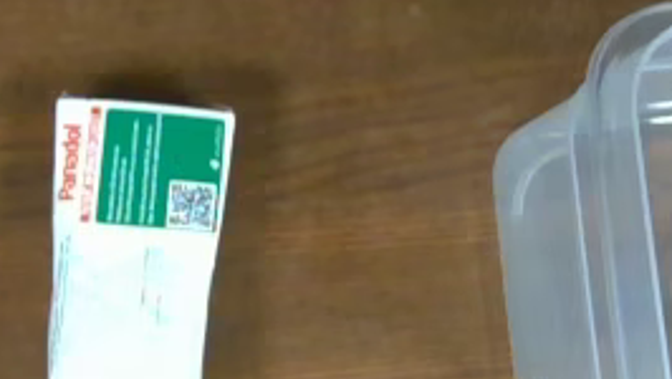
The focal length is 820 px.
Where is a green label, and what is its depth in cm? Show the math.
Location: (160, 190)
Endpoints: (102, 165), (221, 175)
Apparent span = √((221 − 102)² + (175 − 165)²) = 119 px
Real span ≈ 3.3 cm
Distance = focal length × real span / apparent span = 820 × 3.3 / 119 = 22.7 cm
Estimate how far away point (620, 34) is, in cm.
18.1
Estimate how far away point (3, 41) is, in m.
0.263
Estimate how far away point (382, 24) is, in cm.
27.3
